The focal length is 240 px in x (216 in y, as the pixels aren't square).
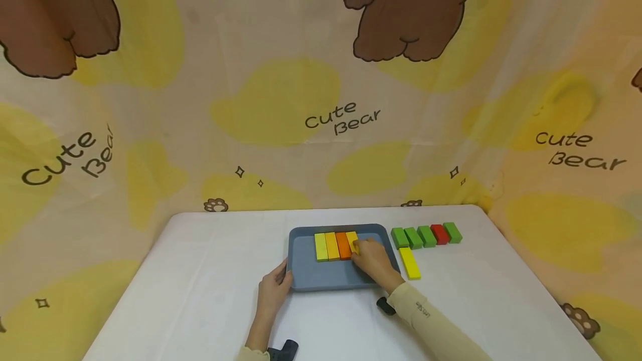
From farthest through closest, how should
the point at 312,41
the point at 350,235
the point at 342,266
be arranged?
1. the point at 350,235
2. the point at 342,266
3. the point at 312,41

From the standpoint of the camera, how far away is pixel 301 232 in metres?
0.685

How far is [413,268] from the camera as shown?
60.4cm

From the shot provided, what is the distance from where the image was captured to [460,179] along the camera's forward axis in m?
0.748

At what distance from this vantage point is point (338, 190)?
28.54 inches

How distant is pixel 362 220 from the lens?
721 millimetres

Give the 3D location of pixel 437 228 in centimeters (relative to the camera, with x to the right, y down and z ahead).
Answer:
(32.9, 15.7, 68.8)

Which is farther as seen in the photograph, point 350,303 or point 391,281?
point 350,303

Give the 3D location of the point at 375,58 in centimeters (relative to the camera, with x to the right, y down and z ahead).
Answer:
(10.5, -27.9, 48.9)

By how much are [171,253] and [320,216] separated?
1.382ft

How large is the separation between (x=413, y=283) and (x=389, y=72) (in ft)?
1.786

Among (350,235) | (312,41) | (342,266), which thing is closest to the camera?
(312,41)

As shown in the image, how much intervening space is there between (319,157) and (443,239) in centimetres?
43.2

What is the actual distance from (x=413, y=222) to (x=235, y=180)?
54.6 centimetres

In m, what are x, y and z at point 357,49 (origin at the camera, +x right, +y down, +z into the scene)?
(0.067, -0.290, 0.474)

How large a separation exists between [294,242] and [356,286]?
0.207 m

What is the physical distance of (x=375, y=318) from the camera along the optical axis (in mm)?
510

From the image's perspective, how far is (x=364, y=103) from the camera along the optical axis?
1.828ft

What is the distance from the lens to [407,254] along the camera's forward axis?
2.087ft

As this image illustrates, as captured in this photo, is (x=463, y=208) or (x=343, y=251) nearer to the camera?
(x=343, y=251)

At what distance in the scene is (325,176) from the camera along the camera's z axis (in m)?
0.690

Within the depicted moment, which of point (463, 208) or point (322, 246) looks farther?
point (463, 208)

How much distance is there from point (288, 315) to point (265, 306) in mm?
72
